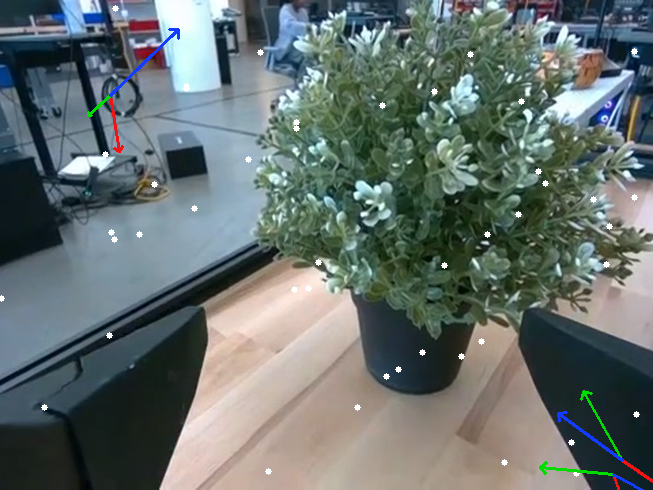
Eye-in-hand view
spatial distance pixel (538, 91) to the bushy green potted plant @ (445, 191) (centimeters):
7.0
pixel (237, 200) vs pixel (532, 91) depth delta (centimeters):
273.2
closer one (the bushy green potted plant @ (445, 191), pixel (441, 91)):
bushy green potted plant @ (445, 191)
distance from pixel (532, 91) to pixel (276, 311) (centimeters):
23.5
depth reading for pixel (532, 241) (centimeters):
19.2
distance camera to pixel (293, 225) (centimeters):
21.1
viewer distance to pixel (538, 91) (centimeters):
19.1
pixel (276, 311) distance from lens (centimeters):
34.8
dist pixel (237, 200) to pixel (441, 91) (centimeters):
280.8
